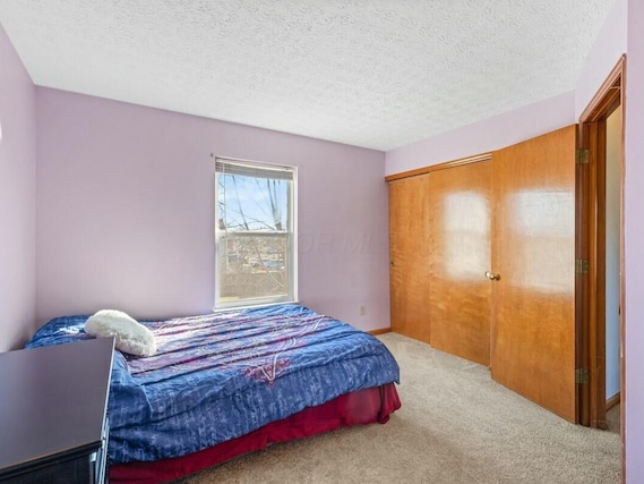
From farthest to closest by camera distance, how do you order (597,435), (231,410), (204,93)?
(204,93) → (597,435) → (231,410)

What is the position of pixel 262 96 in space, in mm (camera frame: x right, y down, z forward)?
(-476, -1153, 2565)

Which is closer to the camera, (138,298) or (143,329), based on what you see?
(143,329)

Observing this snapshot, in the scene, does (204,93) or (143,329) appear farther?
(204,93)

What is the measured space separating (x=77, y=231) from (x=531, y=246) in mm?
3499

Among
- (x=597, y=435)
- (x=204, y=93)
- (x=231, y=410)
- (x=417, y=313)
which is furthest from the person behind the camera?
(x=417, y=313)

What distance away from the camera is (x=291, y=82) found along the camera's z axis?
7.58 ft

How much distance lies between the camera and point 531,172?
95.1 inches

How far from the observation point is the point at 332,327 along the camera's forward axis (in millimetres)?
2534

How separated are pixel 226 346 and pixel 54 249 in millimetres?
1563

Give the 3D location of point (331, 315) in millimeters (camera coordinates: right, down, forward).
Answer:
(109, 863, 3770)

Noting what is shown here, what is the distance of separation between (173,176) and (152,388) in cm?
190

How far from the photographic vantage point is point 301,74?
2193 millimetres

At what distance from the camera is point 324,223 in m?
3.71

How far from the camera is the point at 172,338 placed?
7.56 ft

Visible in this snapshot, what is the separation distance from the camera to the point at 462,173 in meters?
3.26

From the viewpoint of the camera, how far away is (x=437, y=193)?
3.52 meters

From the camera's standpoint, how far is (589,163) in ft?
6.92

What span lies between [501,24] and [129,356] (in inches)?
111

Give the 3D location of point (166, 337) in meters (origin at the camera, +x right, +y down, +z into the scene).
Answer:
(-1.11, 0.68, 2.33)

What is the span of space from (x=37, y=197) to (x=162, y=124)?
3.56ft

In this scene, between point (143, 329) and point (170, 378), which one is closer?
point (170, 378)

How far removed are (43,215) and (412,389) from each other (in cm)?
316
